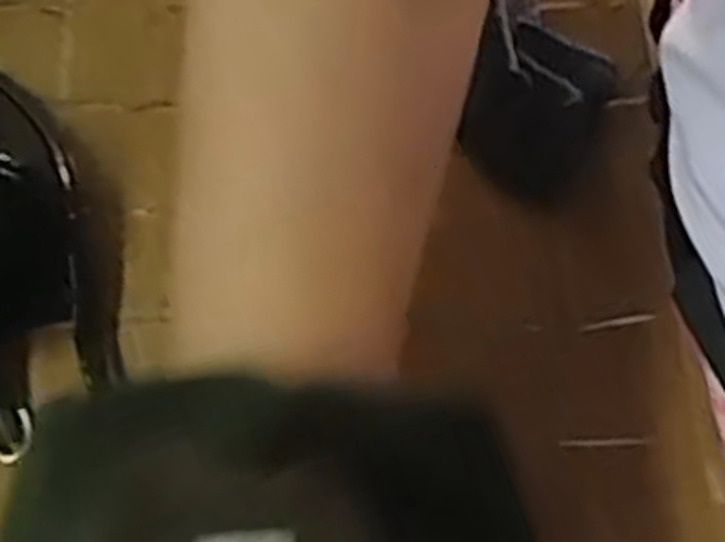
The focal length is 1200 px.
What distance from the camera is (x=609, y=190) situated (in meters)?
0.387

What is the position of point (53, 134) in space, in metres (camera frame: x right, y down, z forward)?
(-0.102, -0.045, 0.400)

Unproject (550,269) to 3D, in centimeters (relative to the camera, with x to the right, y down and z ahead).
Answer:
(5.9, -0.1, 37.2)

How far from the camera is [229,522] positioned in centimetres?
23.6

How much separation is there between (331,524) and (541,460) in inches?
4.75

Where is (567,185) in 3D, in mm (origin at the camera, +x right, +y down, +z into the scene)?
(66, -28, 386)

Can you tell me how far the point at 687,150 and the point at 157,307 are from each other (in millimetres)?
166

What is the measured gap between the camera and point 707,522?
1.096 ft

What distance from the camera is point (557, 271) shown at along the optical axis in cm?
37.2

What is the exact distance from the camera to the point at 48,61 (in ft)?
1.362

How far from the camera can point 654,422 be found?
0.350 meters

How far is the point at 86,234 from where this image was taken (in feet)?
1.258

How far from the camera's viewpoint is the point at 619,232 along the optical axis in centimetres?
38.0

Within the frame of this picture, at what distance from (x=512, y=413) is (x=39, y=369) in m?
0.141

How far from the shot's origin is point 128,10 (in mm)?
426
